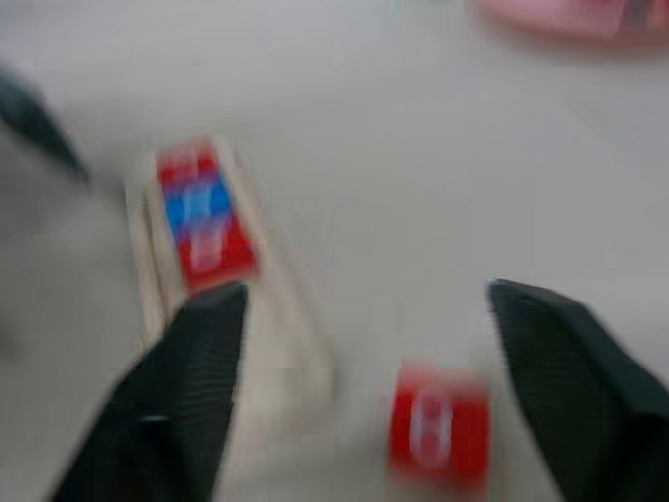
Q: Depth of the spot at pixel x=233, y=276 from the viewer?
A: 6.9 in.
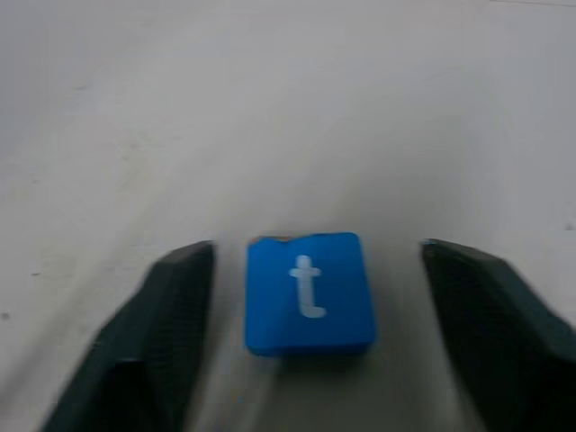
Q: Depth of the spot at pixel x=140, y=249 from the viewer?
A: 4.1 in.
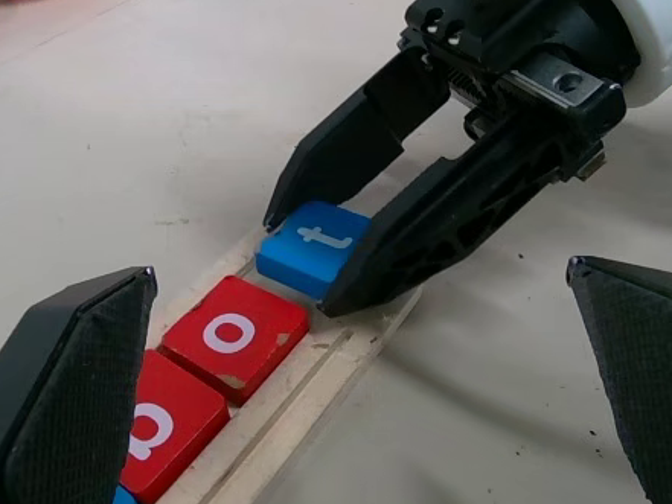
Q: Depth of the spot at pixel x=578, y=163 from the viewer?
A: 6.3 in.
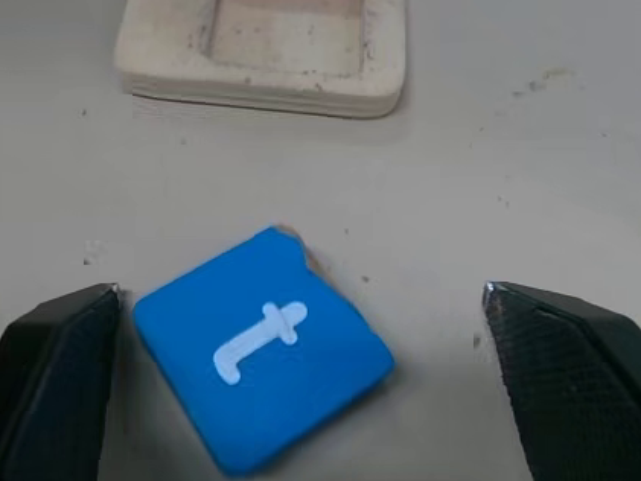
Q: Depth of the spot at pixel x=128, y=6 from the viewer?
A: 4.9 in.
